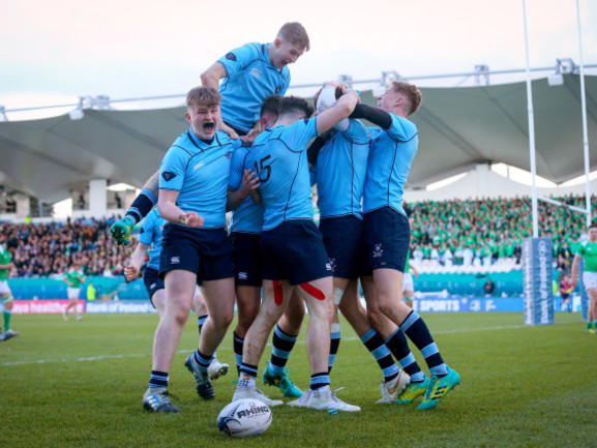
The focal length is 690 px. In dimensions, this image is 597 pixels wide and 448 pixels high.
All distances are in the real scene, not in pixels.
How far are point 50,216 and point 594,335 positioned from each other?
45662mm

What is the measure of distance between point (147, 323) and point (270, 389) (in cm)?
1472

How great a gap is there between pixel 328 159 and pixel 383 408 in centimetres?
201

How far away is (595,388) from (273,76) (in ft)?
12.8

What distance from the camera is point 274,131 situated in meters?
5.33

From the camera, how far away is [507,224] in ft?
112

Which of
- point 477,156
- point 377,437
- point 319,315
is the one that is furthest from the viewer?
point 477,156

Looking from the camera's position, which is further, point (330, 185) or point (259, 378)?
point (259, 378)

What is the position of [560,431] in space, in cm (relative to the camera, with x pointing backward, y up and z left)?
(-409, -123, -155)

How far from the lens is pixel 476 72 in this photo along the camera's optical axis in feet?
101

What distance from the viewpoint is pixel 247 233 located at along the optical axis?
5.64 metres

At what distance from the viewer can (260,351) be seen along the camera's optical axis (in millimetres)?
5354

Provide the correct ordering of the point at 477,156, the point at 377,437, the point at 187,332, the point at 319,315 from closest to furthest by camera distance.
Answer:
the point at 377,437
the point at 319,315
the point at 187,332
the point at 477,156

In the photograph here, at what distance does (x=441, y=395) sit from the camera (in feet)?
17.0

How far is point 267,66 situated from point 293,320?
2290 mm

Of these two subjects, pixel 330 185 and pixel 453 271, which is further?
pixel 453 271

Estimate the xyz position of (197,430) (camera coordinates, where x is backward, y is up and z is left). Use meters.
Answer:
(-4.38, -1.31, 0.64)

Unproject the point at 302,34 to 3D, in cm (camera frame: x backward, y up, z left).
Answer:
(-608, 167, -4)

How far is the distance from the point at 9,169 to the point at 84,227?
7.95 meters

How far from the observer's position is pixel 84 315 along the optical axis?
28236mm

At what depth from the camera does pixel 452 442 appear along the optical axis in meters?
3.87

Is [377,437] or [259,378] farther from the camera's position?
[259,378]

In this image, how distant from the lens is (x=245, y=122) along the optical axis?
638 centimetres
